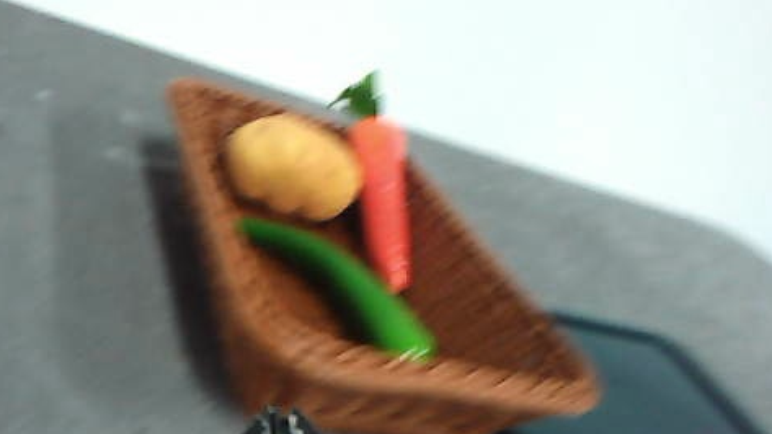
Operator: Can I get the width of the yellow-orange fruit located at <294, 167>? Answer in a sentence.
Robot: The physical width of the yellow-orange fruit located at <294, 167> comes out to 66 millimeters.
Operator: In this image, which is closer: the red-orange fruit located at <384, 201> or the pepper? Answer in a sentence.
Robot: Of the red-orange fruit located at <384, 201> and the pepper, the camera is closer to the pepper.
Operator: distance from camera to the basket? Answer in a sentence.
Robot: The z-distance from the camera to the basket is 425 millimeters.
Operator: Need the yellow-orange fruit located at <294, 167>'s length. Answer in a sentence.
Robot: The estimate for the length of the yellow-orange fruit located at <294, 167> is 93 millimeters.
